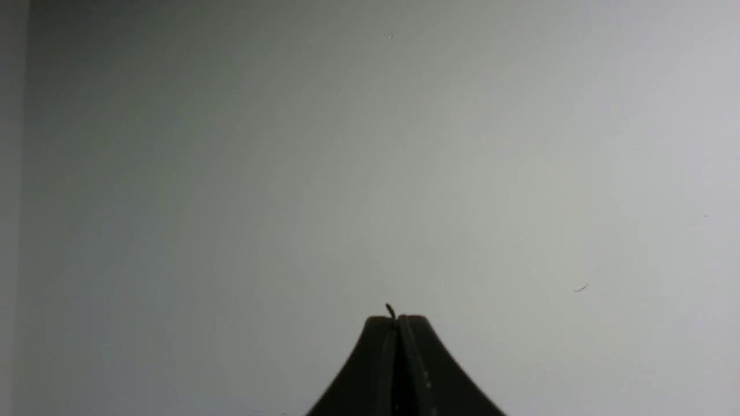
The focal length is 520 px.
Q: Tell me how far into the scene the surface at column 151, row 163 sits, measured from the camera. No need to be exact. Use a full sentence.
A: The surface at column 151, row 163 appears at a camera distance of 510 mm.
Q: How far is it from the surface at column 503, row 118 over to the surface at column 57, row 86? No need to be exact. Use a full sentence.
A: Going straight from the surface at column 503, row 118 to the surface at column 57, row 86 covers 439 mm.
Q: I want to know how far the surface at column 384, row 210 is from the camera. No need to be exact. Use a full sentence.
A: The distance from the camera to the surface at column 384, row 210 is 478 mm.
